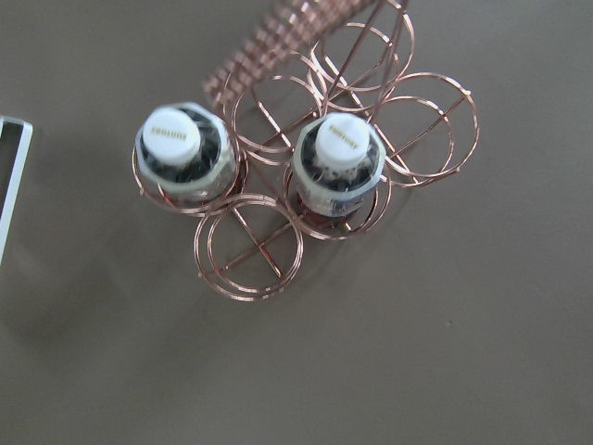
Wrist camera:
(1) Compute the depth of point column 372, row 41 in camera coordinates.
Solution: 47.2 cm or so.
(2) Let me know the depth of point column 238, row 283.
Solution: Around 46.0 cm.
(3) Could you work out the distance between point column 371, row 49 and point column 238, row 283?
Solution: Just about 29.2 cm.
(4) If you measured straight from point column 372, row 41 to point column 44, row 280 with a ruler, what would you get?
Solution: That's roughly 43.7 cm.
